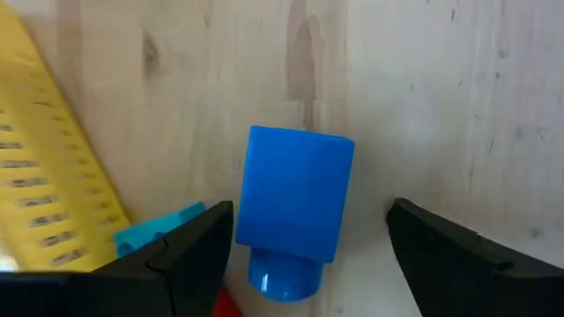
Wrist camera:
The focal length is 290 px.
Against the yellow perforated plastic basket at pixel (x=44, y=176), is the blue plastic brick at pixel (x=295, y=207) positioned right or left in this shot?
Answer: Right.
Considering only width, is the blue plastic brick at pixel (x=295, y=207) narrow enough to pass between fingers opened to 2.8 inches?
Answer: Yes.
